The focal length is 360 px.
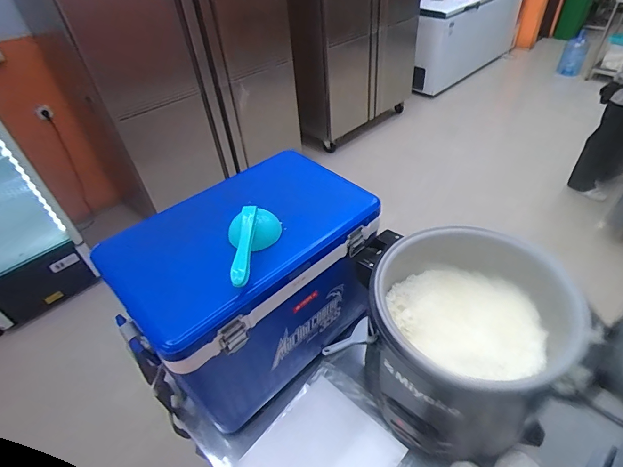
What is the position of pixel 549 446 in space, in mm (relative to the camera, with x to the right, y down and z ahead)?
(582, 519, 844)

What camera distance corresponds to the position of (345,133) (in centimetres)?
287.3

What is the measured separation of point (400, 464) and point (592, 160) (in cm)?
249.8

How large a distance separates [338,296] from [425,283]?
198mm

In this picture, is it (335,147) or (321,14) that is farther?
(335,147)

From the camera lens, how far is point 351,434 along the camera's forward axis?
0.76 meters

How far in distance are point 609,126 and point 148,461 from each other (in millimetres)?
3367

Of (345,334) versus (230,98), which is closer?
(345,334)

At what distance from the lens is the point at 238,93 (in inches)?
81.37

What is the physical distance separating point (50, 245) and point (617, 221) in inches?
123.45

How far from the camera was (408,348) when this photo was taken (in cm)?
59.1

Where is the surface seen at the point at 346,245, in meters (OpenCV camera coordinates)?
(0.072, 0.022, 0.712)

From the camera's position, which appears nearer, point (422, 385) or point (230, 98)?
point (422, 385)

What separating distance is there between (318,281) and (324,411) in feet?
1.02

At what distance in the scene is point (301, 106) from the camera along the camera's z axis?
2.41 meters

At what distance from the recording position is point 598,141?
219.5 cm

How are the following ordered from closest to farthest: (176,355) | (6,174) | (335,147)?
(176,355) < (6,174) < (335,147)

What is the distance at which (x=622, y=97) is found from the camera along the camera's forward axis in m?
1.99

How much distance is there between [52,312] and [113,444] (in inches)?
30.45

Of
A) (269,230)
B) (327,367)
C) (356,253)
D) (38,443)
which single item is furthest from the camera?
(38,443)

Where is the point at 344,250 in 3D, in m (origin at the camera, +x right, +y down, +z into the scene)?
(0.067, 0.033, 0.713)

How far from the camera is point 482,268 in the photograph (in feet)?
2.53

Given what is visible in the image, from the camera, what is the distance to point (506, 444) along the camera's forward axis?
0.68m
